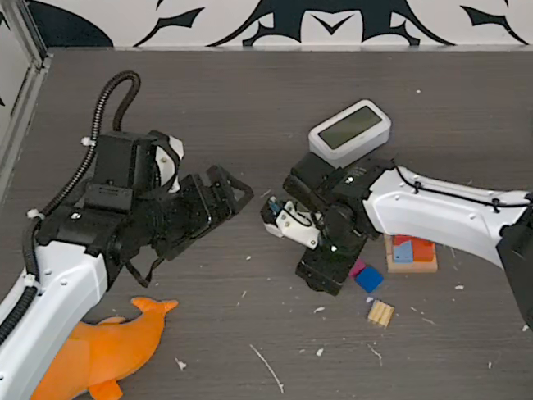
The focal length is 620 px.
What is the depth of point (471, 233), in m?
0.578
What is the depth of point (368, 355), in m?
0.863
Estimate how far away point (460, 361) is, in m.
0.854
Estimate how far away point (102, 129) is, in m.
0.650
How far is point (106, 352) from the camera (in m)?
0.800
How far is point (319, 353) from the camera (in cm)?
86.3
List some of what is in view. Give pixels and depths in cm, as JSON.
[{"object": "small natural wood cube", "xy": [380, 313], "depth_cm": 88.3}]
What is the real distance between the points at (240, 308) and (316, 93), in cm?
43.4
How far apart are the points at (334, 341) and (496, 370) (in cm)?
22.3
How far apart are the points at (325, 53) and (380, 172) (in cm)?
57.5
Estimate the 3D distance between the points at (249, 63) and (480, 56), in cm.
47.1
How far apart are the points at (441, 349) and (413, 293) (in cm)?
8.9
